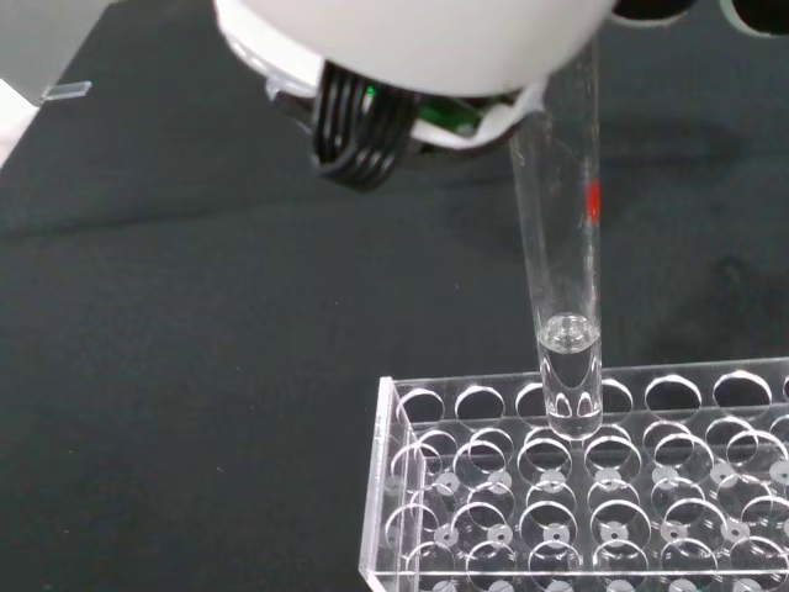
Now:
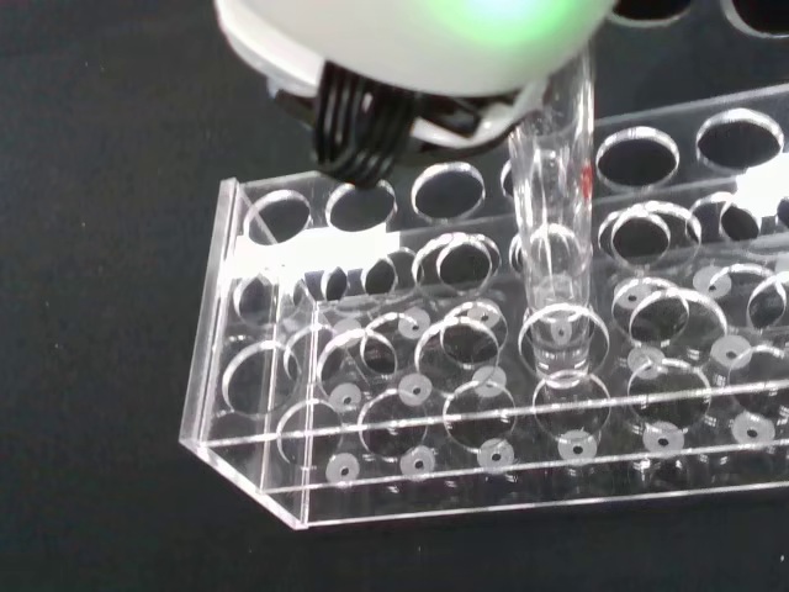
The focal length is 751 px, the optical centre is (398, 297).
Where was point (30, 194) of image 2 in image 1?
[195, 342]
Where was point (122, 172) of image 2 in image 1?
[269, 332]
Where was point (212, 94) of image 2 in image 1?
[341, 275]
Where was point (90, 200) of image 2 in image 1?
[244, 352]
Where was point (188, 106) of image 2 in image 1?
[321, 283]
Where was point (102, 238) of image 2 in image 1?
[254, 385]
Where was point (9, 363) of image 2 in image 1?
[181, 480]
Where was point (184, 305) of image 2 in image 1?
[318, 447]
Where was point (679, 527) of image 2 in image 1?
out of view
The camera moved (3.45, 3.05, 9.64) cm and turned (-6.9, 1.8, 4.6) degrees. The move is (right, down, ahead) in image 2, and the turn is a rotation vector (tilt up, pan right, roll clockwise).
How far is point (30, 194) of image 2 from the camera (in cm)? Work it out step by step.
Match in image 1: (195, 342)
Lens distortion: small
With the camera's turn undone = (195, 342) rotated by (6.9, -1.8, -4.6) degrees = (170, 269)
Shift in x = 170 - 30 = 140 px
Pixels from centre = 170 - 398 = -228 px
Depth = (focal length · move right - pixels from centre · move ahead) / shift = (751 · 3.45 - (-228) · 9.64) / 140 = (2590.95 - (-2197.92)) / 140 = 4788.87 / 140 = 34.2 cm
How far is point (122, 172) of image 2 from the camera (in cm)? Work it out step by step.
Match in image 1: (269, 332)
Lens distortion: small
With the camera's turn undone = (269, 332) rotated by (6.9, -1.8, -4.6) degrees = (244, 253)
Shift in x = 244 - 122 = 122 px
Pixels from centre = 244 - 398 = -154 px
Depth = (focal length · move right - pixels from centre · move ahead) / shift = (751 · 3.45 - (-154) · 9.64) / 122 = (2590.95 - (-1484.56)) / 122 = 4075.51 / 122 = 33.4 cm
